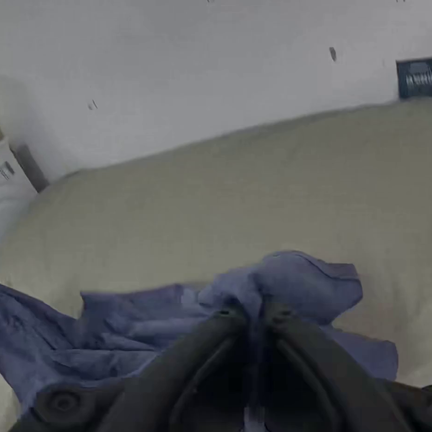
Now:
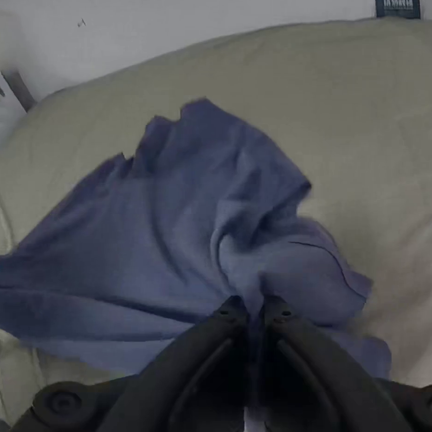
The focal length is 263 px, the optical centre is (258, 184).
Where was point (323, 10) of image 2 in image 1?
[347, 94]
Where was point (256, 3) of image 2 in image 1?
[278, 91]
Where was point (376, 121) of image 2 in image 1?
out of view
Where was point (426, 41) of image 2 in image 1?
out of view
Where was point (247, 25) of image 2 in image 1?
[268, 113]
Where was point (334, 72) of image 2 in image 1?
[383, 194]
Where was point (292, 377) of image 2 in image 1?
on the gripper
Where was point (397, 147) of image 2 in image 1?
out of view
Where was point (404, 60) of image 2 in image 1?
out of view
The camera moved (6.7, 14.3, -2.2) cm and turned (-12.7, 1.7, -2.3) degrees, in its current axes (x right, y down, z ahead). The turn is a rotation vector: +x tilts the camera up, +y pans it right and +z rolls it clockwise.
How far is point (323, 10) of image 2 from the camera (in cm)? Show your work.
In image 1: (347, 94)
Lens distortion: too large to triangulate
Estimated depth: about 79.6 cm
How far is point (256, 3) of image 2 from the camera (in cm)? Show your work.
In image 1: (278, 91)
Lens distortion: too large to triangulate
Estimated depth: about 80.2 cm
